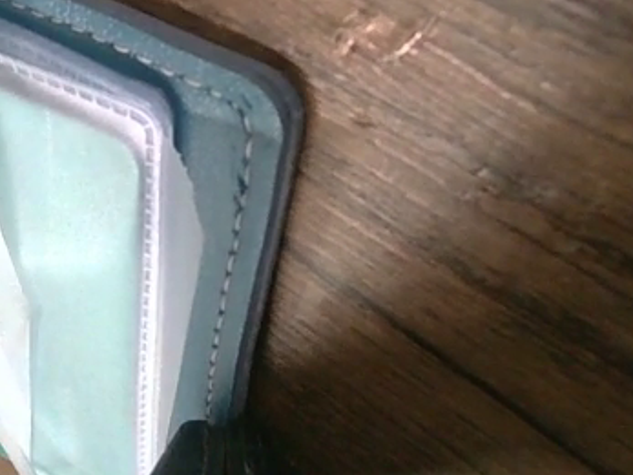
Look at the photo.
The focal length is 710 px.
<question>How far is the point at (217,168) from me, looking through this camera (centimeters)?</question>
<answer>It's roughly 7.0 cm from the lens.</answer>
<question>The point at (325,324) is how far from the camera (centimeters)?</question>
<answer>Roughly 7.7 cm from the viewpoint.</answer>
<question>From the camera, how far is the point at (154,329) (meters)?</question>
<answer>The camera is 0.085 m from the point at (154,329).</answer>
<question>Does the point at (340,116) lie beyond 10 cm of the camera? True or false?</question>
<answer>False</answer>
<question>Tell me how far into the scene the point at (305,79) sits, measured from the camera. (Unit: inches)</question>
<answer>2.5 in from the camera.</answer>
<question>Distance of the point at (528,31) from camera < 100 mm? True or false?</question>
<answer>True</answer>
